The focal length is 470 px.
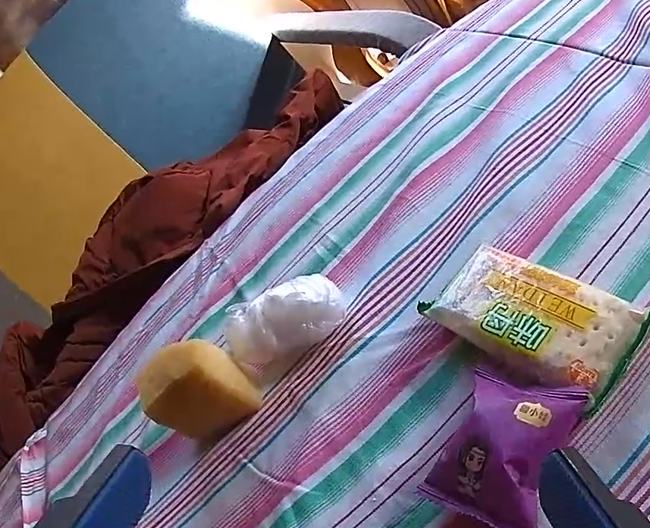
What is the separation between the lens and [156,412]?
0.247 meters

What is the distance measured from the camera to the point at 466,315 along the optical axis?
209 mm

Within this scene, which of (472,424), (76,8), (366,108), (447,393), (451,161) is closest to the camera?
(472,424)

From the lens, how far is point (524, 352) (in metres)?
0.179

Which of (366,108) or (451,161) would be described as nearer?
(451,161)

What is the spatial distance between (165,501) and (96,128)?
2.539ft

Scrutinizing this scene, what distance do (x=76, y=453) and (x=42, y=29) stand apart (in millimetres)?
857

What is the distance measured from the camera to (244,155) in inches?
21.25

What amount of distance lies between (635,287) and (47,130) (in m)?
0.967

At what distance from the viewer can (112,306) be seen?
1.706 ft

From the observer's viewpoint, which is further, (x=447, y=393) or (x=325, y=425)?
(x=325, y=425)

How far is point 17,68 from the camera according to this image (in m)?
0.750

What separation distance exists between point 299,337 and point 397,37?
0.444 metres

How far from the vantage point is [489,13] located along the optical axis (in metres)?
0.416

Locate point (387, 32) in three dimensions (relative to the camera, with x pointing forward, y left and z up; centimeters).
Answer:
(55.6, -7.8, 30.6)

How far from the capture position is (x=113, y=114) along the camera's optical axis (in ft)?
2.694

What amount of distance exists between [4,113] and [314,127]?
0.680 metres

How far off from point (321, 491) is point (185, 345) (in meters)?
0.108

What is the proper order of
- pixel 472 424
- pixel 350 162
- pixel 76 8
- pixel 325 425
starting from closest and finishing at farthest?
pixel 472 424
pixel 325 425
pixel 350 162
pixel 76 8

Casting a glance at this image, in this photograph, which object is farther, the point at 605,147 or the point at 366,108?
the point at 366,108

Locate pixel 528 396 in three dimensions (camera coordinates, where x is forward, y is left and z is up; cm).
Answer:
(16.3, -7.8, -5.0)

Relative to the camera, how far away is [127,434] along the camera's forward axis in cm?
33.9

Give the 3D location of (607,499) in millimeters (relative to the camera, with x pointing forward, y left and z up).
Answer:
(72, -57, -46)
